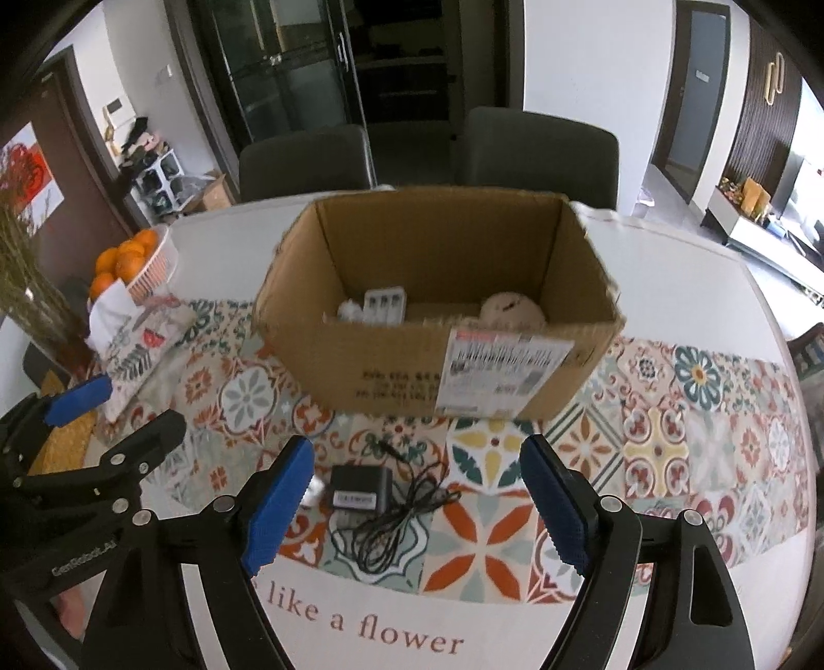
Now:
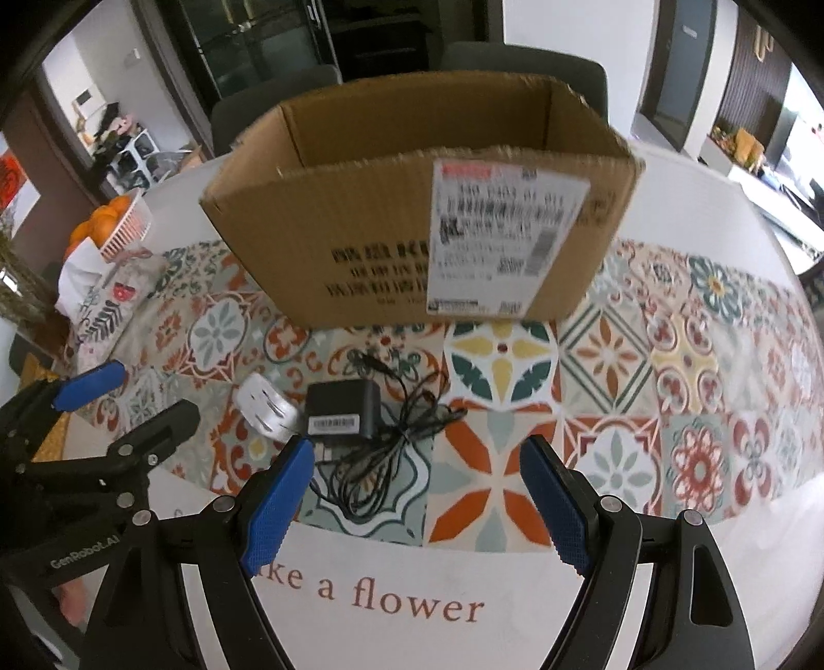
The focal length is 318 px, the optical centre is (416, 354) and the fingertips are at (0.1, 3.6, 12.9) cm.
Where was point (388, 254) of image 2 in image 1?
[407, 378]
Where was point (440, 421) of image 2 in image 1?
[440, 501]
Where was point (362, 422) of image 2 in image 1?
[378, 500]
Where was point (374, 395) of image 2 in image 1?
[388, 479]
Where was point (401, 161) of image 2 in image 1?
[425, 327]
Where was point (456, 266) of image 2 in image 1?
[461, 388]
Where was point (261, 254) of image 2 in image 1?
[300, 363]
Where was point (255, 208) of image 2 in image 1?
[301, 337]
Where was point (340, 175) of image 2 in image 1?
[374, 329]
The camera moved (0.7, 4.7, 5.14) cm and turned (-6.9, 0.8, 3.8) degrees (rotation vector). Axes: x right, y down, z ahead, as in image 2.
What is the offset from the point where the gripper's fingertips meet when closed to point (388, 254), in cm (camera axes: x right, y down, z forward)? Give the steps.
In image 1: (407, 378)
Lens distortion: small
Corrected for the turn = (407, 378) rotated by (6.9, -0.8, -3.8) degrees = (403, 340)
Disparity in y = 340 − 254 = 86 px
Pixels from centre = 340 − 354 = -14 px
Depth = (focal length × move down − pixels from centre × move ahead) / disparity = (318 × 4.7 − (-14) × 5.14) / 86 = (1494.6 − (-71.96)) / 86 = 1566.56 / 86 = 18.2 cm
Right of the camera ≈ -1.7 cm
Down from the camera ≈ -5.9 cm
Offset = (right, down, depth) − fingertips = (-1.7, -5.9, 18.2) − (0.1, 3.6, 12.9) = (-1.8, -9.5, 5.3) cm
Between the fingers? no
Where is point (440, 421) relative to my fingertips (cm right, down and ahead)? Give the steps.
In image 1: (440, 501)
Lens distortion: too large to triangulate
Depth by eye ≈ 21.5 cm
Right of the camera = (x − centre x) × depth / focal length = (440 − 416) × 21.5 / 318 = 1.6 cm
Down from the camera = (y − centre y) × depth / focal length = (421 − 354) × 21.5 / 318 = 4.5 cm
Offset = (right, down, depth) − fingertips = (1.6, 4.5, 21.5) − (0.1, 3.6, 12.9) = (1.5, 0.9, 8.6) cm
Between the fingers? no
